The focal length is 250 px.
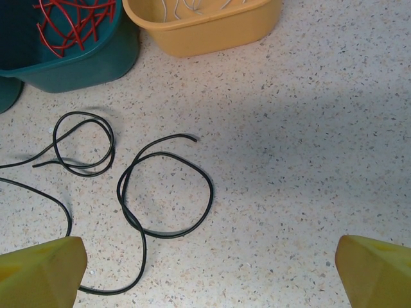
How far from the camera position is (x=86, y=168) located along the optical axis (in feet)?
0.892

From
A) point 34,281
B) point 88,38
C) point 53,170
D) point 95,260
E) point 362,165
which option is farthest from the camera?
point 88,38

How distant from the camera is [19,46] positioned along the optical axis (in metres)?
0.304

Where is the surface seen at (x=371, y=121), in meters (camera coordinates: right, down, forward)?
(0.151, -0.032, 0.229)

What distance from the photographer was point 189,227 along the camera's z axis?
0.782ft

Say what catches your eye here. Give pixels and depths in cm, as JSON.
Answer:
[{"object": "worktop", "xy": [308, 142], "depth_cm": 23.6}, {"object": "smaller black coil", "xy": [84, 114], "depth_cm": 27.2}, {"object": "orange tray", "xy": [212, 32], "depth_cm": 23.9}]

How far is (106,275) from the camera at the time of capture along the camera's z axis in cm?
24.3

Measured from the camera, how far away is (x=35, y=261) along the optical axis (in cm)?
7.2

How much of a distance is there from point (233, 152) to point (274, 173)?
43 mm

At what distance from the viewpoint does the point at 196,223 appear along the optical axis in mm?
233

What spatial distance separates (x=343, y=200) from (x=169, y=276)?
0.170m

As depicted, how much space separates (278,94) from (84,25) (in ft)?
0.877

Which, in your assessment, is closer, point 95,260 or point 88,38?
point 95,260

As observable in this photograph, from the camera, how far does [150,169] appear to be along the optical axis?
262 mm

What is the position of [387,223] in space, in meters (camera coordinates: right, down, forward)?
(0.150, 0.055, 0.205)

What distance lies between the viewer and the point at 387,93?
23.2 cm

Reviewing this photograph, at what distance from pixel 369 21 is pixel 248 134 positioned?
171mm

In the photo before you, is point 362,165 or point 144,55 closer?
point 362,165
